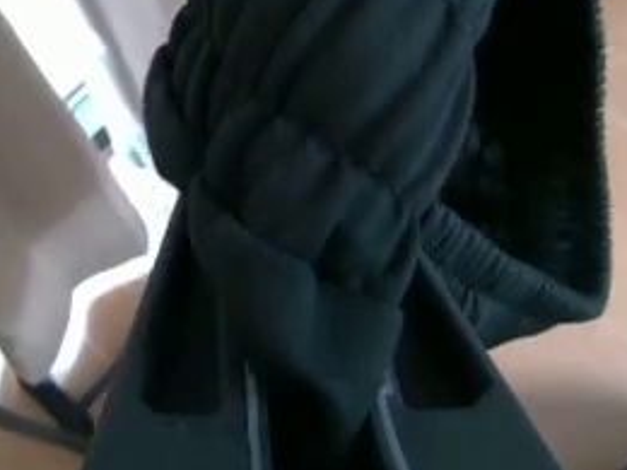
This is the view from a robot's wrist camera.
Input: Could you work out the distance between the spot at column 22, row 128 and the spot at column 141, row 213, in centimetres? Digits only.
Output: 38.0
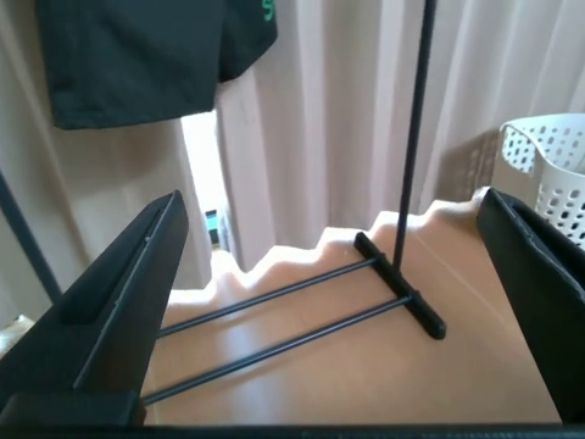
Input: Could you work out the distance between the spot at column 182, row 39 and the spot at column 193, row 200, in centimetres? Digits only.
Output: 49.3
